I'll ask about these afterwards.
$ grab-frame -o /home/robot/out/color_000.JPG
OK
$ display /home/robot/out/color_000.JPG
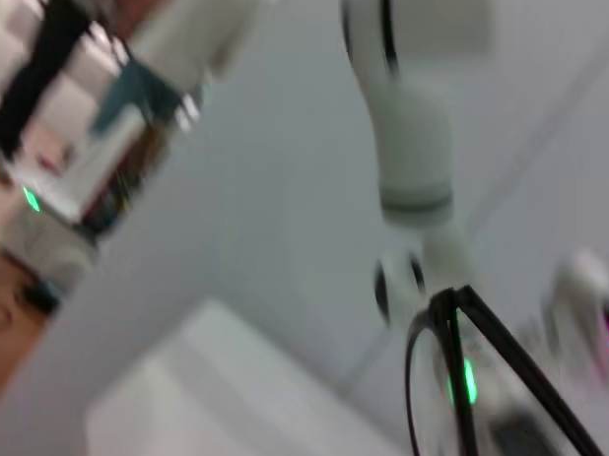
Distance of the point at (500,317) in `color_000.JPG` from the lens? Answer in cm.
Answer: 73.1 centimeters
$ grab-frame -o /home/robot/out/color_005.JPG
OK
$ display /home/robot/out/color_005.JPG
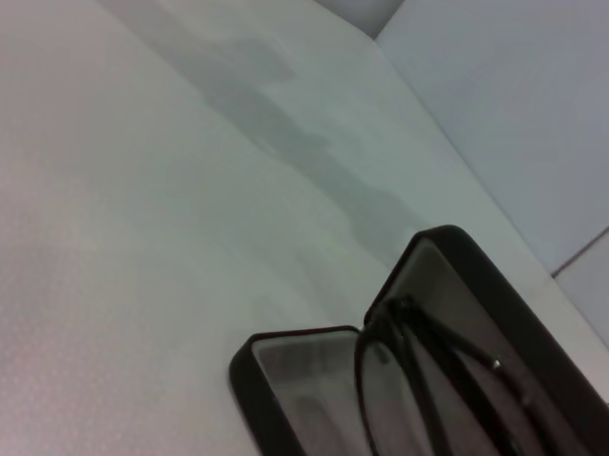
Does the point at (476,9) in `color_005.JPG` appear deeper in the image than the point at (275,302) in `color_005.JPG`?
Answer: yes
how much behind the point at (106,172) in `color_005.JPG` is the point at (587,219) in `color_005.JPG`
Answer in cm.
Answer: 22.6 centimeters
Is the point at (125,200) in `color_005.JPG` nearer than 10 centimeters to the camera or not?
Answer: no
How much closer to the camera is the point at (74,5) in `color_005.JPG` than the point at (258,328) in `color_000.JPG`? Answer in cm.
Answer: 44.8 centimeters
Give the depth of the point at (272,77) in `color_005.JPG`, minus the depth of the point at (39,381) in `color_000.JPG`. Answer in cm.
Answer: -39.9 centimeters
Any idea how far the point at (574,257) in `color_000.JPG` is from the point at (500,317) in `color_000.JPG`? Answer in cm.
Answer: 11.2 centimeters
